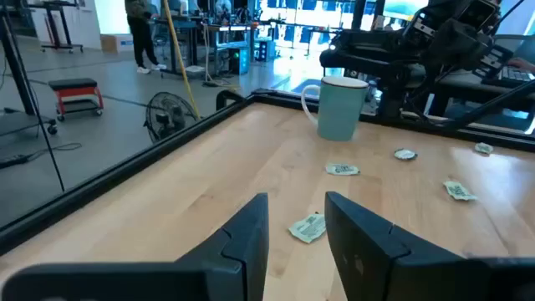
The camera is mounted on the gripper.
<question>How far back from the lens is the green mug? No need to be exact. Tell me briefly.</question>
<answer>It's roughly 52 cm from the lens.</answer>
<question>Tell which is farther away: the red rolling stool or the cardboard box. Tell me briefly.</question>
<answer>The cardboard box is further.</answer>
